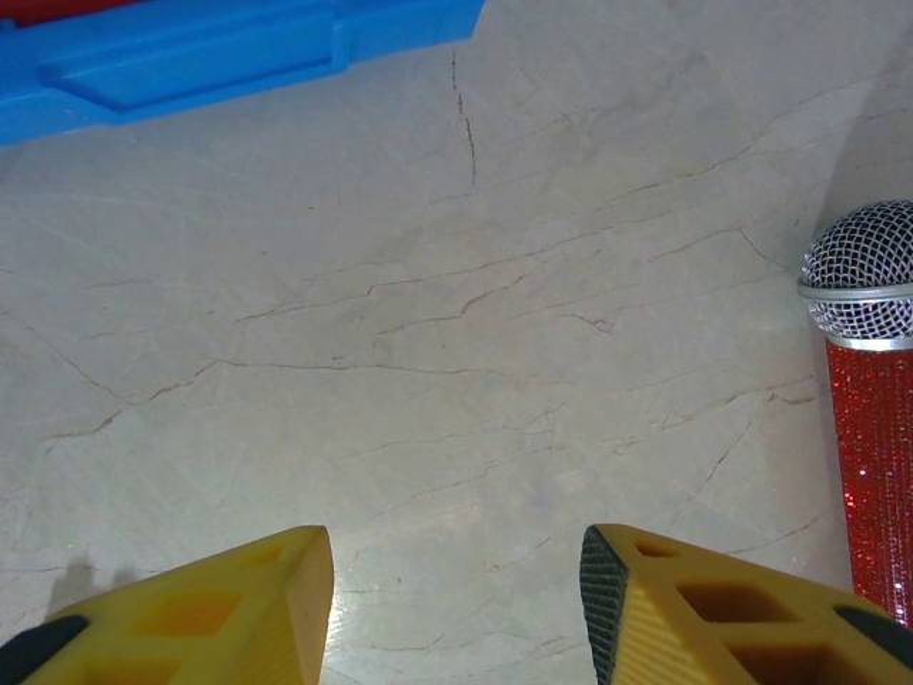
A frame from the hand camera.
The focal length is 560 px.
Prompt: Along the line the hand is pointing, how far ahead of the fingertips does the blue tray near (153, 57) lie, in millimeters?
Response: 90 millimeters

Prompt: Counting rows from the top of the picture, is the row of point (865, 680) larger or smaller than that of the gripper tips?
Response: larger

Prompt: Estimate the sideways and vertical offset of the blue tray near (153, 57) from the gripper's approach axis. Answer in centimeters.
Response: 7.7 centimeters to the left, then 7.5 centimeters up

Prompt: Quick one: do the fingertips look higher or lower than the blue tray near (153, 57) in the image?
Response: lower

